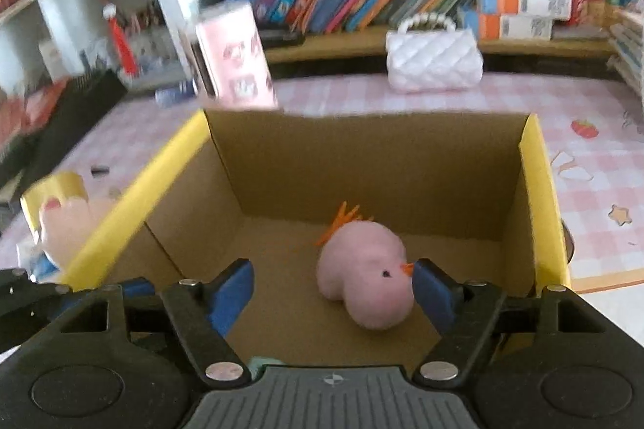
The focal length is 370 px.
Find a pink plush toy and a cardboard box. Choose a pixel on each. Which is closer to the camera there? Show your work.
Pink plush toy: at (364, 269), depth ≈ 21.7 cm
Cardboard box: at (252, 185), depth ≈ 30.7 cm
Comparison: 21.7 < 30.7
Closer: pink plush toy
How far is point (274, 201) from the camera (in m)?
0.31
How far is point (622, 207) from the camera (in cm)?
26.3
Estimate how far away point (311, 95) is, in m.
0.50
